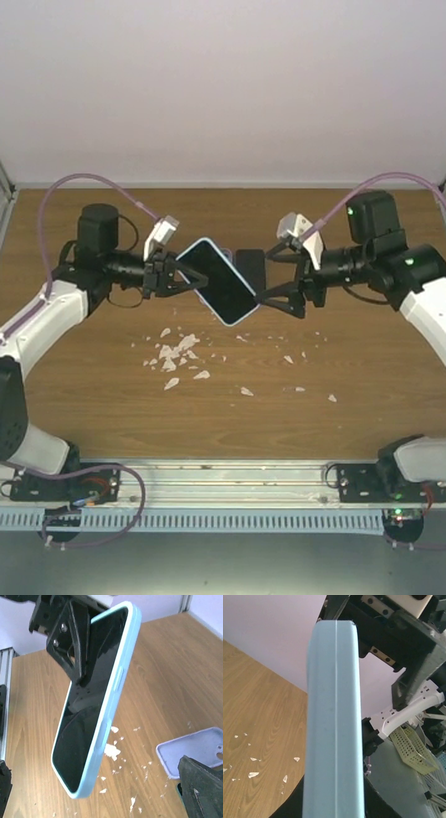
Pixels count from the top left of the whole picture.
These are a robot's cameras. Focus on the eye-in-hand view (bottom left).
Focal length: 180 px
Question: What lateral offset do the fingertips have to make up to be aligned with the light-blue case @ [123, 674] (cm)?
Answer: Right: 2.0 centimeters.

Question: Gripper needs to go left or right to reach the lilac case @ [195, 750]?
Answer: Right.

